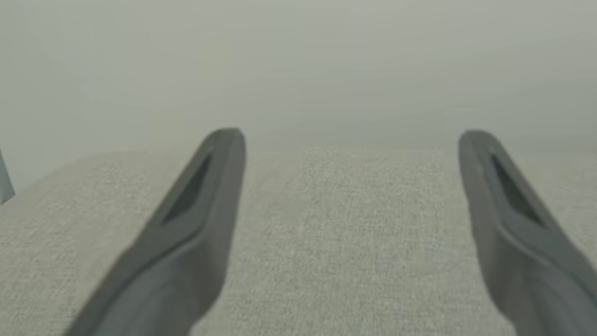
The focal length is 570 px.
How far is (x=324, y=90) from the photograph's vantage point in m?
0.75

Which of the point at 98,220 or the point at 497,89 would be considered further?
the point at 497,89

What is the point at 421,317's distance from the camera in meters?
0.28

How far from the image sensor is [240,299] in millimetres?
312

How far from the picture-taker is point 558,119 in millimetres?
685

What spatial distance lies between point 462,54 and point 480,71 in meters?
0.03

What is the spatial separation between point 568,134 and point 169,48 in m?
0.54

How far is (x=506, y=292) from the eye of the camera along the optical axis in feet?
0.26

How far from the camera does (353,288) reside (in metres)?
0.31

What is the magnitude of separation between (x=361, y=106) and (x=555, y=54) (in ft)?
0.83

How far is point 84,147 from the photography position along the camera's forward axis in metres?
0.90

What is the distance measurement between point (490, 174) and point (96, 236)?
33.9cm

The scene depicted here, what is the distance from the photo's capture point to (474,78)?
0.69 meters

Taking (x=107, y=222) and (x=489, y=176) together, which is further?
(x=107, y=222)

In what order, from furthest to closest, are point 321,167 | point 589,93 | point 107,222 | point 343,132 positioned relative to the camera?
point 343,132, point 589,93, point 321,167, point 107,222

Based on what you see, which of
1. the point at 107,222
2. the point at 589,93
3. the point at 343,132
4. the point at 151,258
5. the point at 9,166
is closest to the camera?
the point at 151,258

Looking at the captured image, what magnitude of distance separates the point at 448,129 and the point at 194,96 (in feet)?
1.15

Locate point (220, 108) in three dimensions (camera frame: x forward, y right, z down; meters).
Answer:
(0.802, -0.107, -0.082)

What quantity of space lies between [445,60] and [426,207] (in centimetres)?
36.7

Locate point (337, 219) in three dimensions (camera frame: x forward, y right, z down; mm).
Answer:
(366, 26, 33)

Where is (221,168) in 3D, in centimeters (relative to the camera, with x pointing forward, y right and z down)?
(9.4, -1.2, 0.0)

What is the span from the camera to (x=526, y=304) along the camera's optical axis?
0.07m
